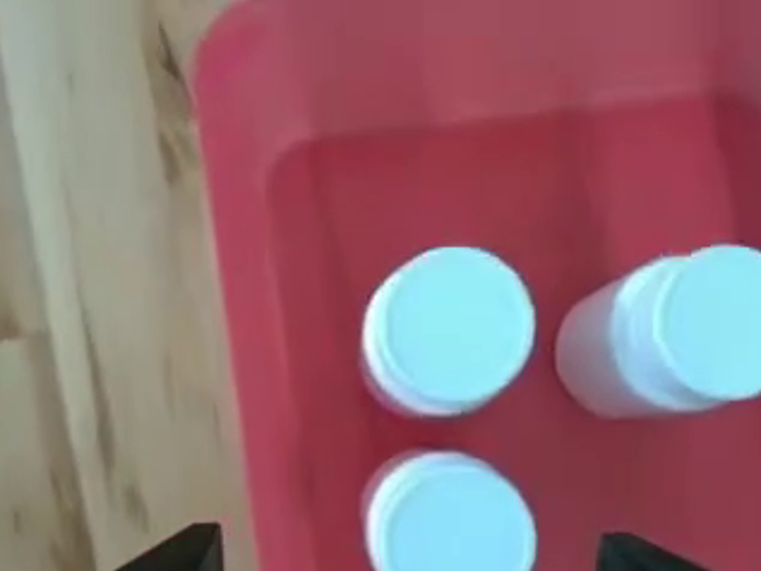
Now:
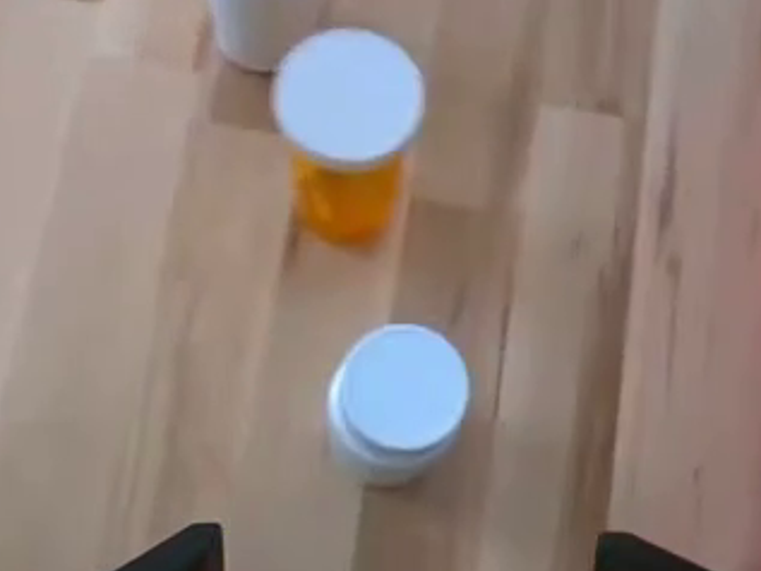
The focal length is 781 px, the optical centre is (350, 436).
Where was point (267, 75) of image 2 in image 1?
out of view
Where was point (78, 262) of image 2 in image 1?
out of view
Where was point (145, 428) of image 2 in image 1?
out of view
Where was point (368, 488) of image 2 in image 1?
out of view
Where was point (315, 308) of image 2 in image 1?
out of view
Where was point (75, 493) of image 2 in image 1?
out of view
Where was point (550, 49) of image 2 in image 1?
out of view
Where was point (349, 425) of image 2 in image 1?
out of view
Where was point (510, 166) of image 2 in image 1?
out of view
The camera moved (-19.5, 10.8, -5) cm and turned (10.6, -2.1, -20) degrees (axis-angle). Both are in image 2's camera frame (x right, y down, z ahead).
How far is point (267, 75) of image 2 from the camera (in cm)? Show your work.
Same point in image 1: out of view, so can't triangulate
Depth ~ 30.6 cm
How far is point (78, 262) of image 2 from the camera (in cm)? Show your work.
Same point in image 1: out of view, so can't triangulate
Depth ~ 29.0 cm
